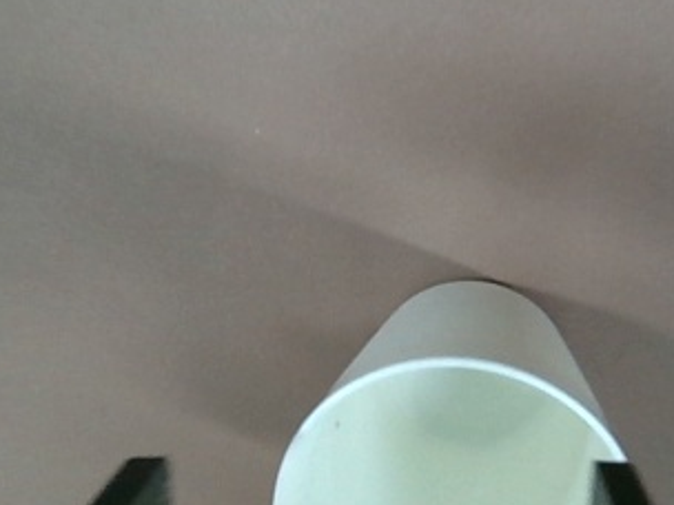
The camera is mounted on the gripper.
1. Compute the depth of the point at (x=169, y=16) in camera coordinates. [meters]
Around 0.242 m
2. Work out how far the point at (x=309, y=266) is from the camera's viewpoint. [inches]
Around 10.1 in
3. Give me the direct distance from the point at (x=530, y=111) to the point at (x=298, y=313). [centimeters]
Around 9.1 cm
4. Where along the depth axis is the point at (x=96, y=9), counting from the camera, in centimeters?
Around 24.5 cm
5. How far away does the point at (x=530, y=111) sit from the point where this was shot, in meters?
Around 0.233 m
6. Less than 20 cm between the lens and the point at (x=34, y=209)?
No
